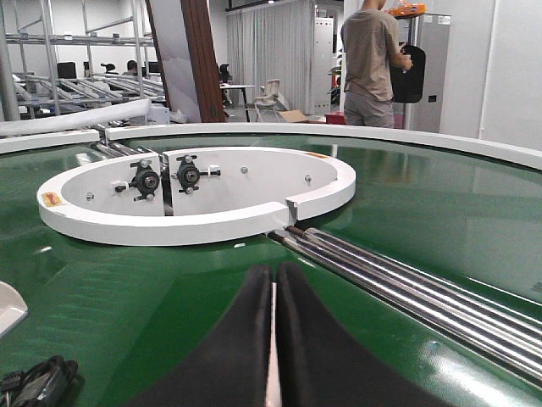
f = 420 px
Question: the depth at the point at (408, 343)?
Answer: 16.2in

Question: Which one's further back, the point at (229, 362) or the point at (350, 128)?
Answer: The point at (350, 128)

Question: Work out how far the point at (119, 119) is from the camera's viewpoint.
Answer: 77.4in

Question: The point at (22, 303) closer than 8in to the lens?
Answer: No

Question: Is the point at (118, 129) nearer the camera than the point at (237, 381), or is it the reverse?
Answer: The point at (237, 381)

